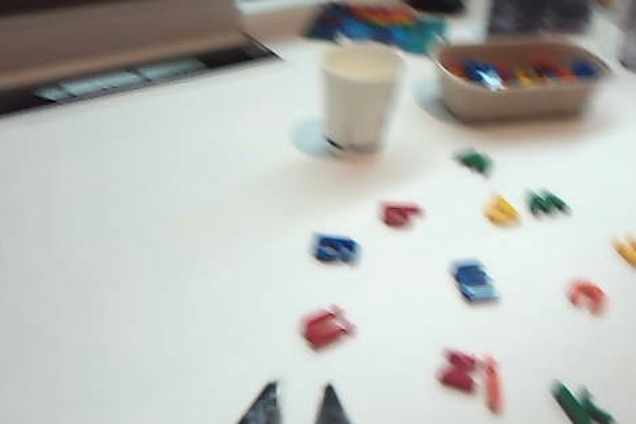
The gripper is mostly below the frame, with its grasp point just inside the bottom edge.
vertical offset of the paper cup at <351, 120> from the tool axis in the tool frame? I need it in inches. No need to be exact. 5 in down
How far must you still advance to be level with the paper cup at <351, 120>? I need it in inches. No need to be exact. about 16 in
